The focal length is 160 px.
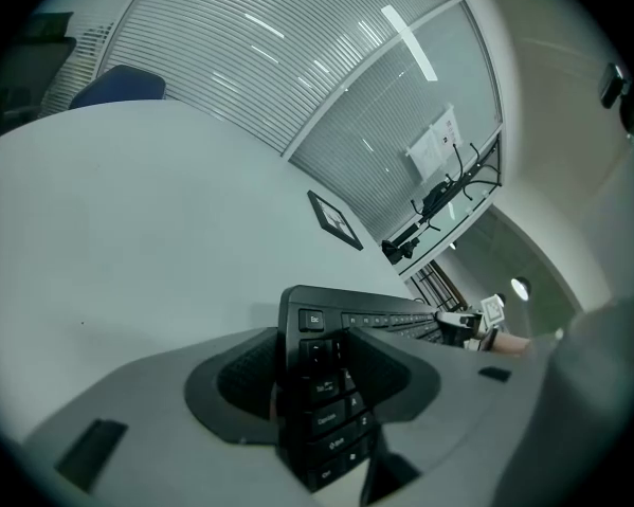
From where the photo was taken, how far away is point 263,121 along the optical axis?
1.764ft

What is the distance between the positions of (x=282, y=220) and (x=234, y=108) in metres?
0.645

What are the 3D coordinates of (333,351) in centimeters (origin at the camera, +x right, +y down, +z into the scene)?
(1.2, 6.9, 10.2)

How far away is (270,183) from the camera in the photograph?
335 mm

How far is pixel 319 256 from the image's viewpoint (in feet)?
0.855

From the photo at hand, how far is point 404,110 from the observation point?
61.2 centimetres

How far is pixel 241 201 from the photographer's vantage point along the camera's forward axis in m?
0.213

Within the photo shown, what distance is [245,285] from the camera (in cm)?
13.3

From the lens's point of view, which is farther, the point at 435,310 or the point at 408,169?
the point at 408,169

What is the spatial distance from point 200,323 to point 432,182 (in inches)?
57.06

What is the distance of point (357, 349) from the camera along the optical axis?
94 mm

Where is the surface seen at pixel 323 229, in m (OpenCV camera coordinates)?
(0.015, -0.056, 0.360)

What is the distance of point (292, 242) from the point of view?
0.233m

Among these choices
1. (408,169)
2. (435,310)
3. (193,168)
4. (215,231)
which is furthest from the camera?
(408,169)

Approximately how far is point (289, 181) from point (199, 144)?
263 millimetres

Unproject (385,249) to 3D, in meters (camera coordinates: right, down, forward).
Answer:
(0.424, -0.024, 0.941)

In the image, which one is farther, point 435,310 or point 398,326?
point 435,310

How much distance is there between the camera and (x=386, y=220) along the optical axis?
46.81 inches

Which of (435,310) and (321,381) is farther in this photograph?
(435,310)

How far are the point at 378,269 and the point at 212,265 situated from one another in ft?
1.407

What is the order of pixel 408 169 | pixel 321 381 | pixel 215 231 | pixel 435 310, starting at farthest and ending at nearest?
pixel 408 169
pixel 435 310
pixel 215 231
pixel 321 381

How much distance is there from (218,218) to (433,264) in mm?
2425

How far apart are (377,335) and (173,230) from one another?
0.180 metres
